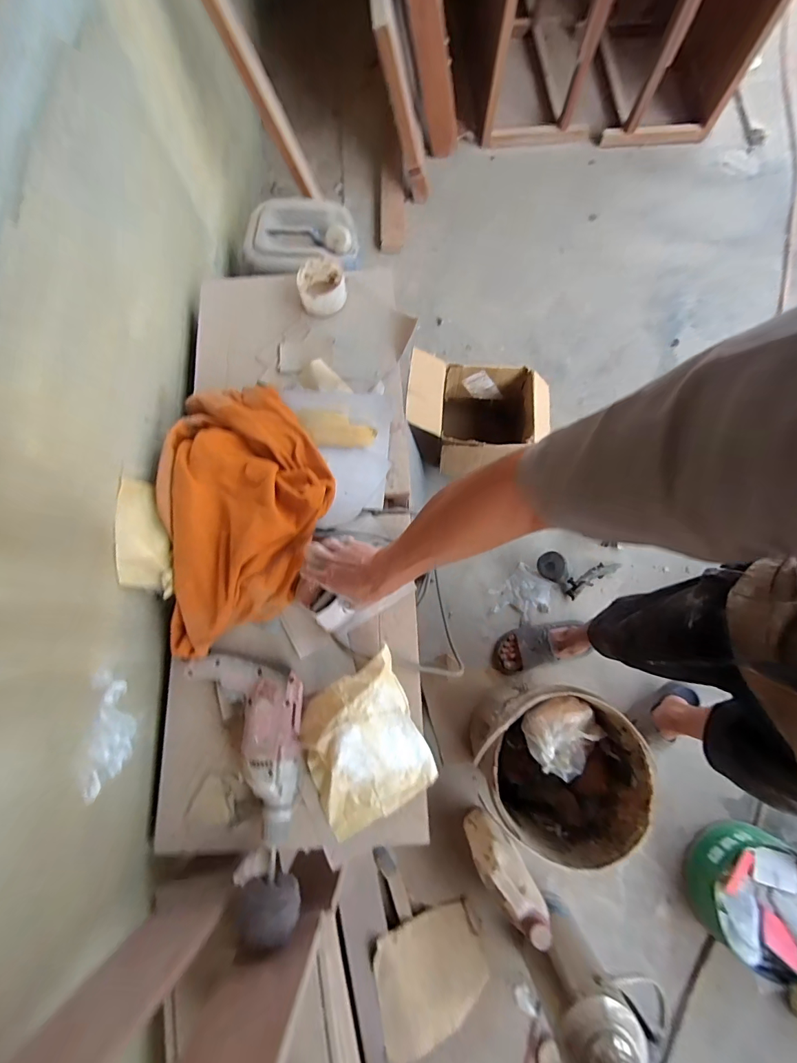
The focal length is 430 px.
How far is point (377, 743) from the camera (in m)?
0.625
